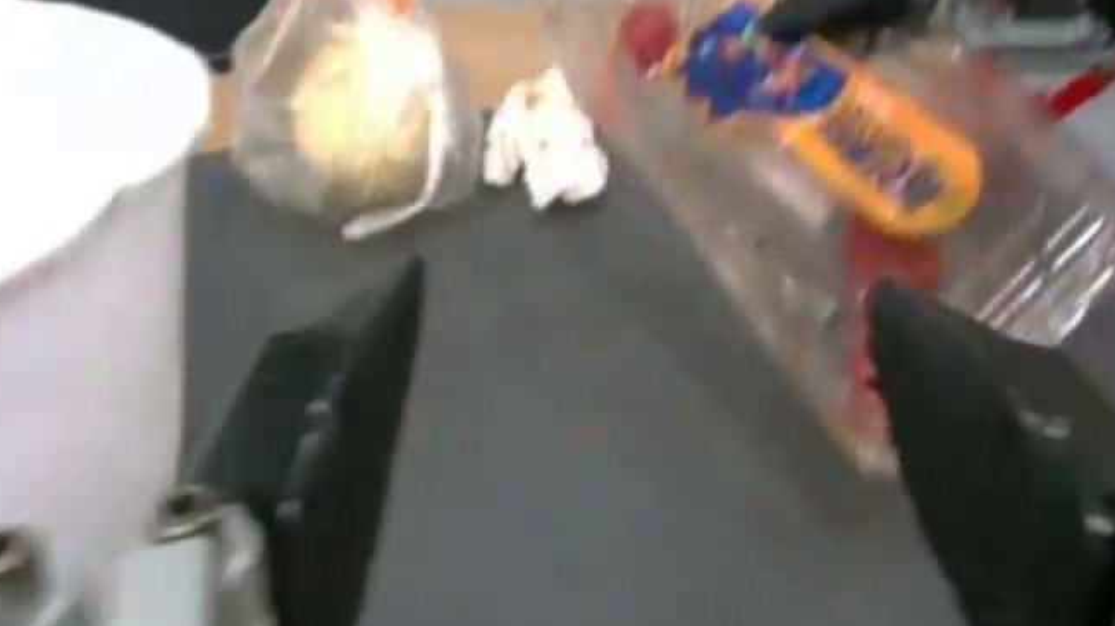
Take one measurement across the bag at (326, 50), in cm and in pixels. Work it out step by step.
Physical size: about 8.6 cm
Opposite edges: (238, 92), (422, 5)
Apparent size = sqrt((422 - 238)^2 + (92 - 5)^2) = 204 px
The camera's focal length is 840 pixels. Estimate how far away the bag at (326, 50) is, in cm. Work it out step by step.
Distance = focal length * physical size / apparent size = 840 * 8.6 / 204 = 35.4 cm
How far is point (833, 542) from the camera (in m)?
0.252
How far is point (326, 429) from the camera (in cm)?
9.1
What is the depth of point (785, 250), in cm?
25.7
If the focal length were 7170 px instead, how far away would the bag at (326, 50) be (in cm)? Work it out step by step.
Distance = focal length * physical size / apparent size = 7170 * 8.6 / 204 = 302.3 cm
